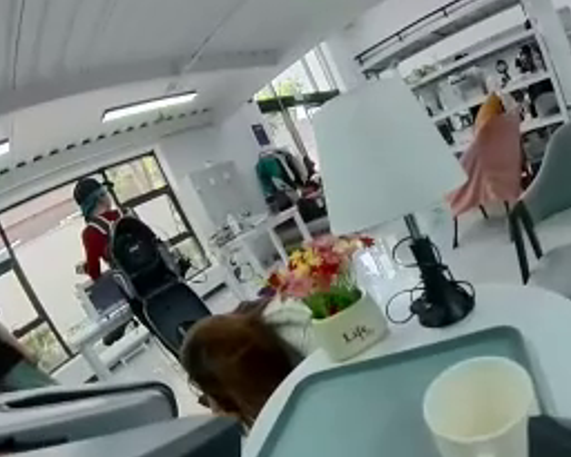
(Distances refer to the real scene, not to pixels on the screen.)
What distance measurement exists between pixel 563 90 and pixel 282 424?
3.565 m

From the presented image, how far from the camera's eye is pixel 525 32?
2412 mm

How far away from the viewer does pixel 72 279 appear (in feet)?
14.261

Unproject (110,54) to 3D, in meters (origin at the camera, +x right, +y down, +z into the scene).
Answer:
(-1.705, -1.622, 3.045)

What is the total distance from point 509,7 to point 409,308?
12.384 ft

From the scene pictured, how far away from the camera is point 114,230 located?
1762 mm

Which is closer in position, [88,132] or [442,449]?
[442,449]

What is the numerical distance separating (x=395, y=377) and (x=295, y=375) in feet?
0.654

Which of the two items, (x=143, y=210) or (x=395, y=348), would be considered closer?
(x=395, y=348)

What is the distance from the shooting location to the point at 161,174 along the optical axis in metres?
5.171

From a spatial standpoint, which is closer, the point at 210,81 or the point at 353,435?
the point at 353,435

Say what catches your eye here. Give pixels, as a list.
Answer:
- cup (482, 431)

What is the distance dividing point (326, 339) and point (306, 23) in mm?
4458

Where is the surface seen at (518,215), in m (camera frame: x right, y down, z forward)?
(0.687, -0.052, 0.853)

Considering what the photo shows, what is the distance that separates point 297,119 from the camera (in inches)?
210.57

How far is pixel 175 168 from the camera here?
16.824 ft

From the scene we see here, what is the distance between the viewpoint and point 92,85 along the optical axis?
3.122m

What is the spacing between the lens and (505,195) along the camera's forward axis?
1.895 metres
